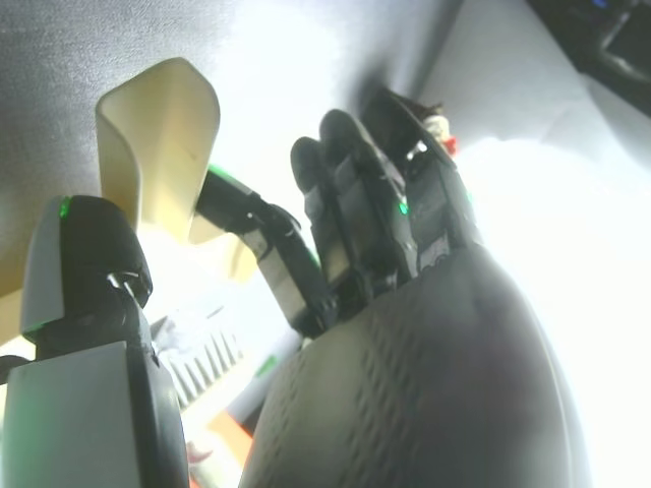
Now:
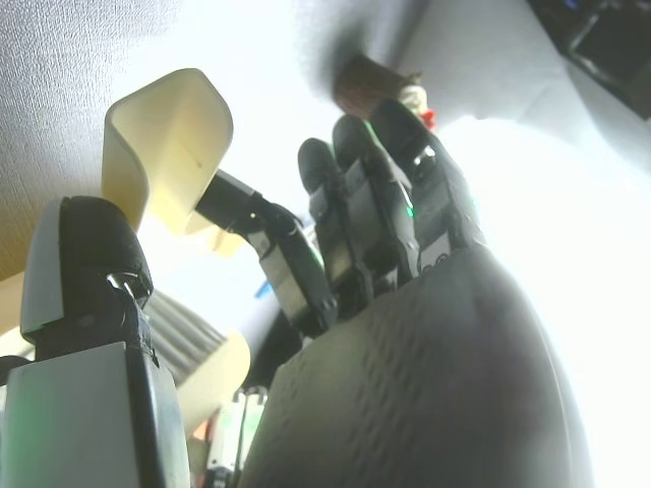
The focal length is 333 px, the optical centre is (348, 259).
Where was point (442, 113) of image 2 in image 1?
[464, 137]
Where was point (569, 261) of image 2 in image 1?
[600, 276]
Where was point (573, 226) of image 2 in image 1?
[602, 241]
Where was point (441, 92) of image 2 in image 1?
[463, 115]
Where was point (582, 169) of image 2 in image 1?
[608, 185]
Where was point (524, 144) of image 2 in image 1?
[548, 163]
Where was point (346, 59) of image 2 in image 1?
[371, 95]
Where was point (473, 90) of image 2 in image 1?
[494, 114]
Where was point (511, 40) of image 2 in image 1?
[530, 65]
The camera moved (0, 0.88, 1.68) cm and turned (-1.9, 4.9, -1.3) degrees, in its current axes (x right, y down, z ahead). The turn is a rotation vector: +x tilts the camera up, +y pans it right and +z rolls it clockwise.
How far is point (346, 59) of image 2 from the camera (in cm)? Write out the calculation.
In image 1: (371, 95)
Lens distortion: small
Corrected for the turn = (371, 95) rotated by (1.9, -4.9, 1.3) degrees = (347, 82)
Shift in y = 82 - 59 = 23 px
Pixels from centre = 82 - 259 = -177 px
Depth = (focal length * move down - pixels from centre * move ahead) / shift = (333 * 0.88 - (-177) * 1.68) / 23 = (293.04 - (-297.36)) / 23 = 590.4 / 23 = 25.7 cm
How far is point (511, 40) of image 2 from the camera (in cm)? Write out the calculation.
In image 1: (530, 65)
Lens distortion: small
Corrected for the turn = (530, 65) rotated by (1.9, -4.9, 1.3) degrees = (502, 62)
Shift in y = 62 - 40 = 22 px
Pixels from centre = 62 - 259 = -197 px
Depth = (focal length * move down - pixels from centre * move ahead) / shift = (333 * 0.88 - (-197) * 1.68) / 22 = (293.04 - (-330.96)) / 22 = 624 / 22 = 28.4 cm
